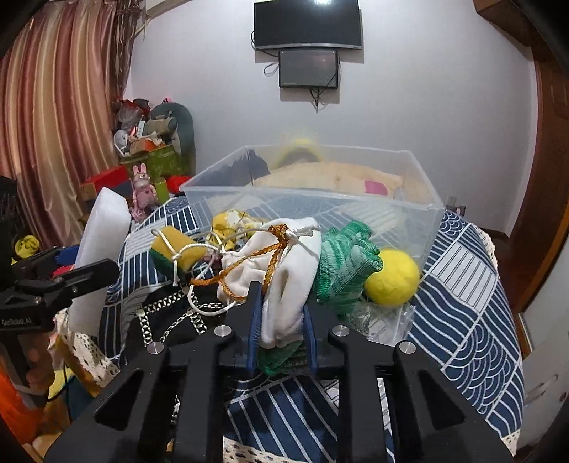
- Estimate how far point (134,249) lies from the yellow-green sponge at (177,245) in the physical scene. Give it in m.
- 0.152 m
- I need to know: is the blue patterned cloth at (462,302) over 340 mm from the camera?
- no
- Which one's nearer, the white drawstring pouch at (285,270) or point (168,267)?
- the white drawstring pouch at (285,270)
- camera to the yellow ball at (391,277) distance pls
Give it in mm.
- 145 mm
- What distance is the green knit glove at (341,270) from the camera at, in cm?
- 10.3 cm
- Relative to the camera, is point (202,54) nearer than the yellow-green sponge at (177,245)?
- no
